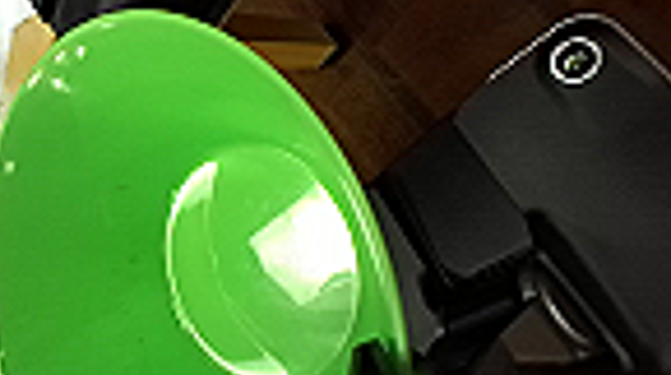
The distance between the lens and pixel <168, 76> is 15.7 cm.
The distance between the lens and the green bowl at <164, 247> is 20.1 cm.
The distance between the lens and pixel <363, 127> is 105.8 cm.
